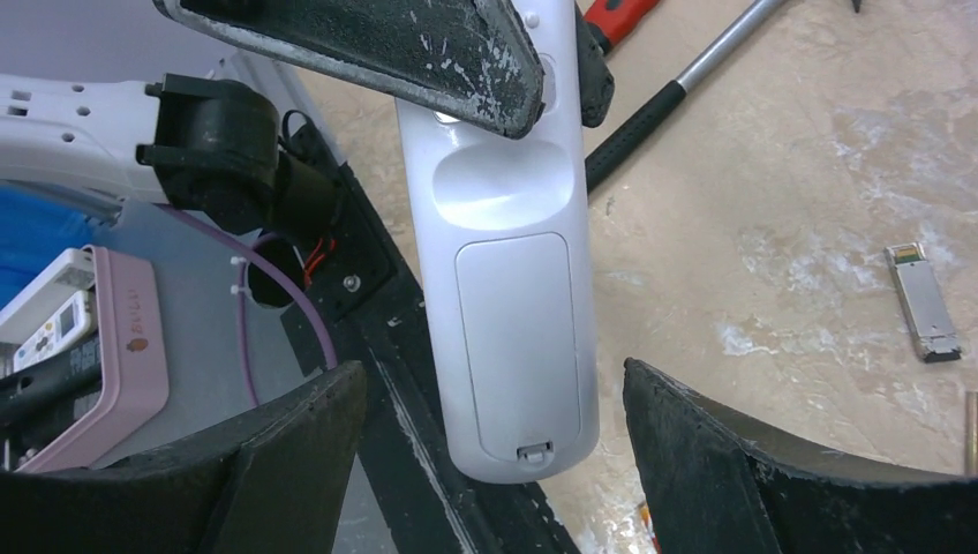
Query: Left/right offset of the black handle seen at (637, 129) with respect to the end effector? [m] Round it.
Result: right: 0.09
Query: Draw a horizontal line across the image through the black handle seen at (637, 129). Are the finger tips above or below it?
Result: below
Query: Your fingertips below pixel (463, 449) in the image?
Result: no
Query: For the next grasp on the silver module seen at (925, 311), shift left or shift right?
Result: right
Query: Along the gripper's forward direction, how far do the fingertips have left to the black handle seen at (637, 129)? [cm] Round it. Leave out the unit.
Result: 20
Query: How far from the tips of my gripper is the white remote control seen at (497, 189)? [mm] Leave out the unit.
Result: 58
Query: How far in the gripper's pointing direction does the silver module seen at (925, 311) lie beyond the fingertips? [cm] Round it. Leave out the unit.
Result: 7
